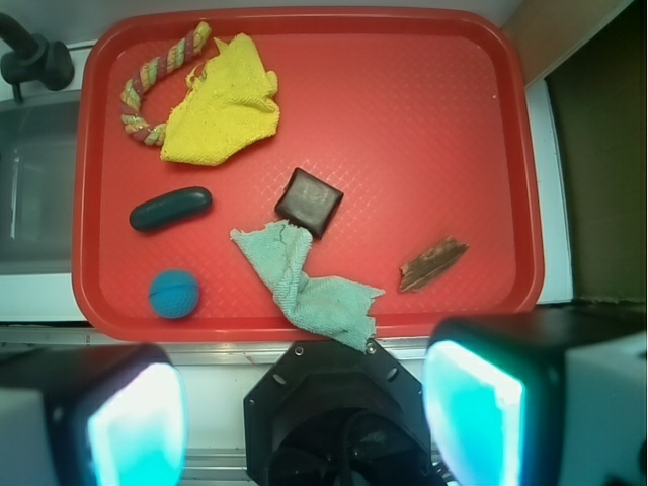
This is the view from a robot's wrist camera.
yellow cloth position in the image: (221, 106)
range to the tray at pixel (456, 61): 30.8 centimetres
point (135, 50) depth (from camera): 29.9 centimetres
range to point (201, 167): 29.2 centimetres
